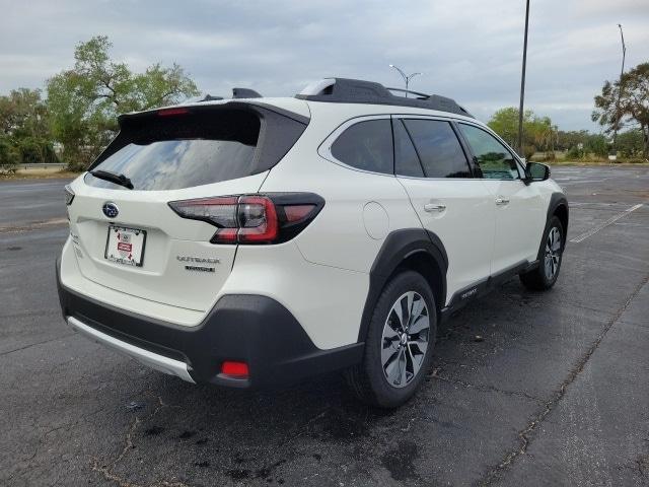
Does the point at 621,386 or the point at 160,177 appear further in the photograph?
the point at 621,386

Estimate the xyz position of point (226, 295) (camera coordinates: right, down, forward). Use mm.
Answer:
(-413, 220, 2248)

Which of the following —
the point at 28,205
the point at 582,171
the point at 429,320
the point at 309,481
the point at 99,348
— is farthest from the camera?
the point at 582,171

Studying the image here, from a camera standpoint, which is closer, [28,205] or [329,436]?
[329,436]

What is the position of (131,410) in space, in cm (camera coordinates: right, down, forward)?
(-111, 96, 305)

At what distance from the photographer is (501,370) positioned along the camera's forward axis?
3559 mm

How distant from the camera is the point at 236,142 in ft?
8.23

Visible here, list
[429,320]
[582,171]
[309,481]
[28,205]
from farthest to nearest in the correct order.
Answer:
[582,171] > [28,205] > [429,320] > [309,481]

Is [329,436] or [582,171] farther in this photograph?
[582,171]

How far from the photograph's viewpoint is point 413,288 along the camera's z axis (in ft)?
9.80

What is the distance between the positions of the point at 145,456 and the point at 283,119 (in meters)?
1.76

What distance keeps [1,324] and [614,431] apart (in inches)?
182

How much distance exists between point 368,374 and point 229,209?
1119 millimetres

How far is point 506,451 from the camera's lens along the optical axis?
8.52 ft

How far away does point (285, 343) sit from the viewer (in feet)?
7.52

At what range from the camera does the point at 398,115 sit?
3244mm

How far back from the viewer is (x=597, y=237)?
8.74 m

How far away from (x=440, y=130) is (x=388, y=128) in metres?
0.69

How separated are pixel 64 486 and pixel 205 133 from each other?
1740 mm

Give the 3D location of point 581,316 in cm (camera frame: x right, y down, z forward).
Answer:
(227, 64, 470)

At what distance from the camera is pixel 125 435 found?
110 inches

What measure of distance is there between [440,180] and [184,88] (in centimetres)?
4998

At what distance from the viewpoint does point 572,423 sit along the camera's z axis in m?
2.86
